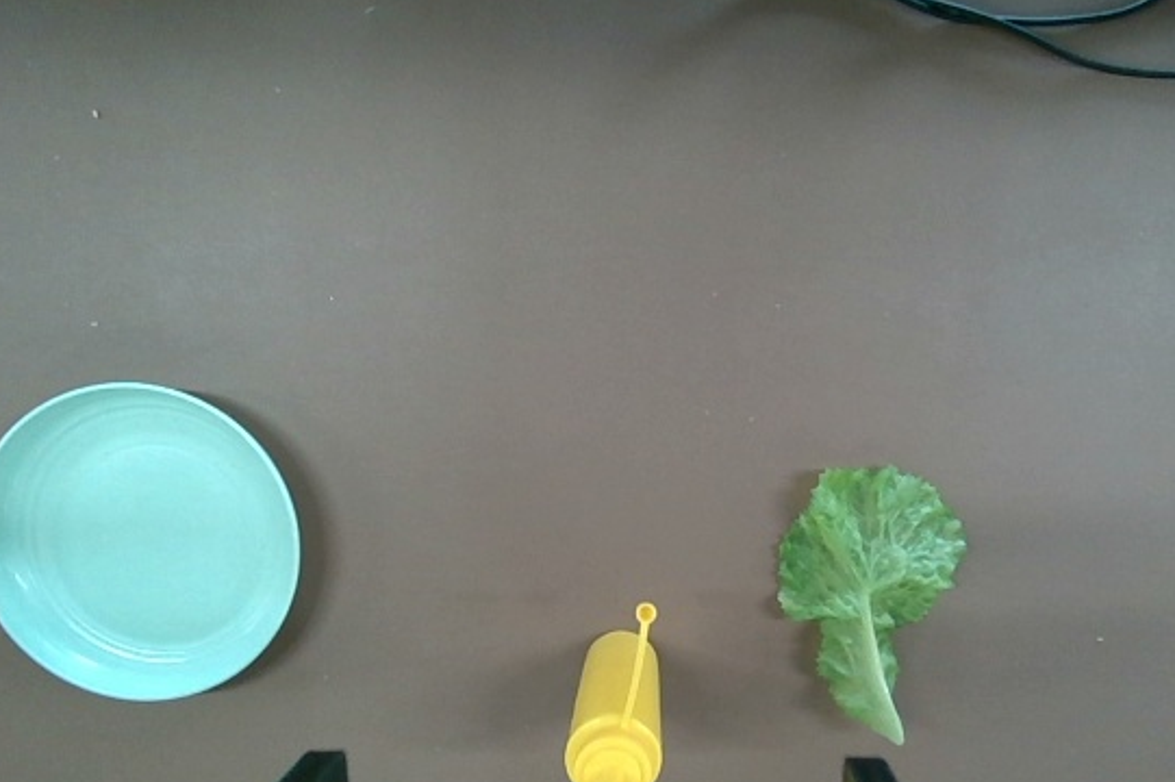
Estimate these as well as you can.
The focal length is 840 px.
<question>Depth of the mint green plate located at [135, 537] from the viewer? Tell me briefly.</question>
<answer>Maybe 53.0 cm.</answer>
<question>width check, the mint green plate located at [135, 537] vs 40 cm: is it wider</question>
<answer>Nope</answer>
